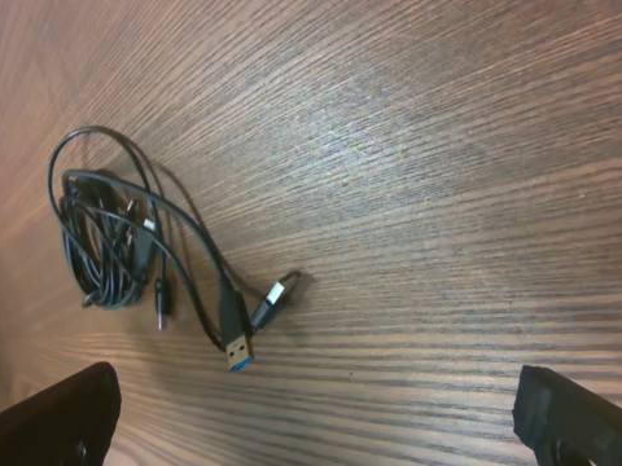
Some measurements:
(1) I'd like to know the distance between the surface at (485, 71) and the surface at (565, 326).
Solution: It's about 7.6 centimetres.
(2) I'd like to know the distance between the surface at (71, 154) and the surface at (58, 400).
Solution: It's about 28.9 centimetres.
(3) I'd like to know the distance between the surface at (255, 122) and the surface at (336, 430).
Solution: It's about 14.4 centimetres.
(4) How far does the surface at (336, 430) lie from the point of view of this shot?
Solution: Looks like 19.5 centimetres.
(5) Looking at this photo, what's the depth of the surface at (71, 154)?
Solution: About 31.6 centimetres from the camera.
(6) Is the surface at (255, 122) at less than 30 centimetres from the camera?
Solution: Yes.
